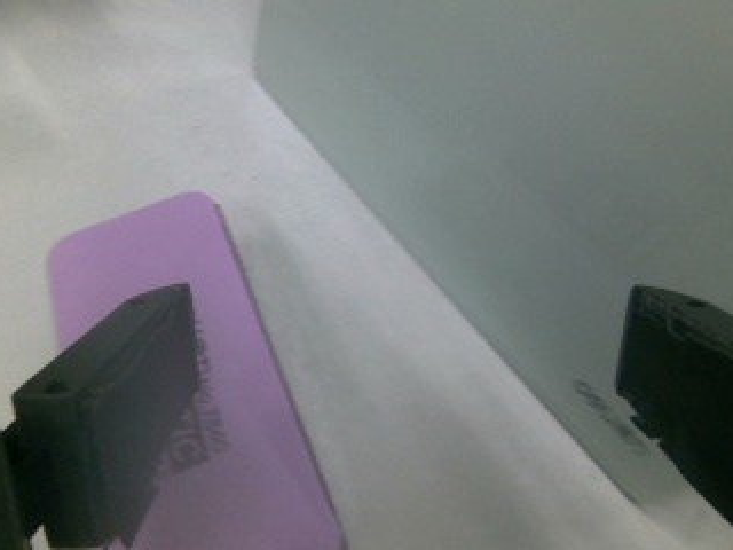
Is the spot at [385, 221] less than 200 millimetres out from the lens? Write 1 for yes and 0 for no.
1
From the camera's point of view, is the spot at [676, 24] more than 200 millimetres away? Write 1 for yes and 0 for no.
0
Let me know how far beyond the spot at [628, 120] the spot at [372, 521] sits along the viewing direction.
25 millimetres
